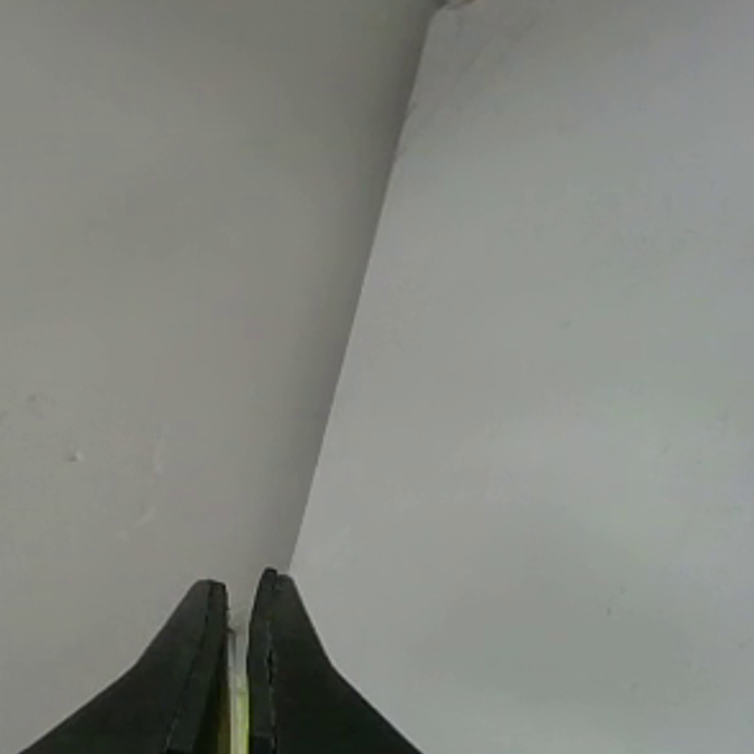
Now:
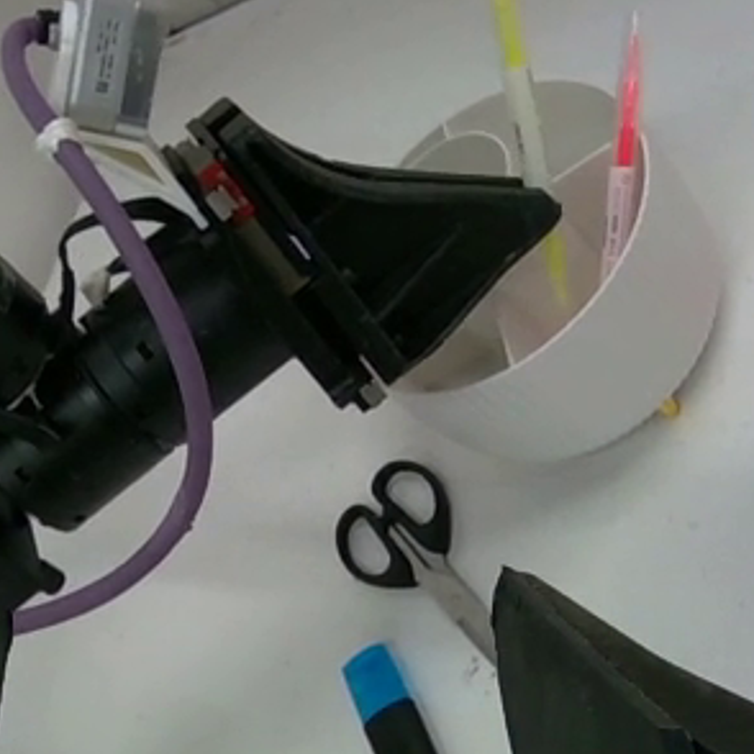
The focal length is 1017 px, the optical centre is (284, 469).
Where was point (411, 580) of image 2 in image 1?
out of view
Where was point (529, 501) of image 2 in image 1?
out of view
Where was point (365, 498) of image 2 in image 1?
out of view
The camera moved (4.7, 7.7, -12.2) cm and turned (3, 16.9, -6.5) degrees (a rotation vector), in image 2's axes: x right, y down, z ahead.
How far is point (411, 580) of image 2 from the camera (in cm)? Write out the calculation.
Same point in image 1: out of view, so can't triangulate
Estimated depth ~ 47.9 cm
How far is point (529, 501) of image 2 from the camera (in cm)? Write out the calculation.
Same point in image 1: out of view, so can't triangulate
Estimated depth ~ 45.7 cm
